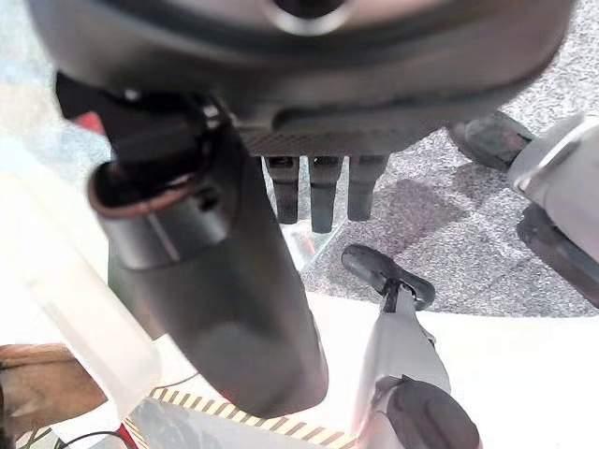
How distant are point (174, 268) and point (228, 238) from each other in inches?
0.59

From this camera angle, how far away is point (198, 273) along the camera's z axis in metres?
0.073

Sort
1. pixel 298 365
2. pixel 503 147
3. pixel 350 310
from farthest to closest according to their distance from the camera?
pixel 350 310
pixel 503 147
pixel 298 365

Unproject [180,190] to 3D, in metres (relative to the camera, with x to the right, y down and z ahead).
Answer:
(-0.025, -0.009, 0.062)

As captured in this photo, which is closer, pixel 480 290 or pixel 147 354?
pixel 147 354

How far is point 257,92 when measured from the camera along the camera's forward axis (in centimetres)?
5.5

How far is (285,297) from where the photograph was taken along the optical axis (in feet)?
0.304

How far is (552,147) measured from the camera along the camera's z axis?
0.743 feet

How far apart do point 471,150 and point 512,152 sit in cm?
6.2

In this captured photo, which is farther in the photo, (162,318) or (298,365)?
(298,365)

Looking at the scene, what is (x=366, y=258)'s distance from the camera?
0.628 metres

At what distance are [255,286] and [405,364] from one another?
314mm

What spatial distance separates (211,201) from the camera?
0.219ft

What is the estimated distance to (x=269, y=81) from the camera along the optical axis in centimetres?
5.2

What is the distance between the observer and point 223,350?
88 mm

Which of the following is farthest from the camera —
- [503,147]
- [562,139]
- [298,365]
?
[503,147]

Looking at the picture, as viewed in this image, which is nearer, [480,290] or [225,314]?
[225,314]

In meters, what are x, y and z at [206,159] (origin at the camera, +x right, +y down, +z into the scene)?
(-0.020, -0.016, 0.064)

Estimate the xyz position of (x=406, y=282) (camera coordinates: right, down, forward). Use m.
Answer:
(0.237, 0.109, 0.605)

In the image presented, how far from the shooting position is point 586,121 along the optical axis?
0.206 m

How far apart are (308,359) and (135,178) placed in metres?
0.085

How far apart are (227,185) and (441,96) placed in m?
0.049

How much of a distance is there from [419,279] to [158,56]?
64.9 cm
